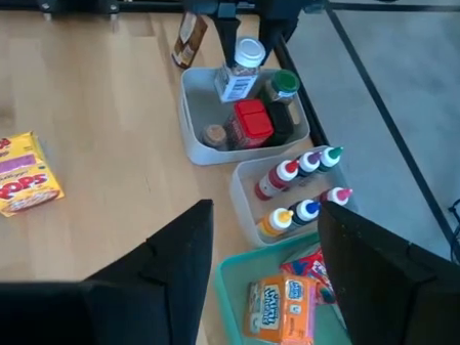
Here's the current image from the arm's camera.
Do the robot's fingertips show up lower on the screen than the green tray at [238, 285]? No
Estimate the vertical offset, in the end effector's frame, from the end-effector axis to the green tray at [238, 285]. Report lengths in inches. Down: 11.0 inches
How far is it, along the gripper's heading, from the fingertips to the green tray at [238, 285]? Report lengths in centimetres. 28.5 centimetres
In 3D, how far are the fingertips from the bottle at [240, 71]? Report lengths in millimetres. 374 millimetres
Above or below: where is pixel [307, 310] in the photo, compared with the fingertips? Below
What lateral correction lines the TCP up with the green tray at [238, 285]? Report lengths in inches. Left: 0.5 inches
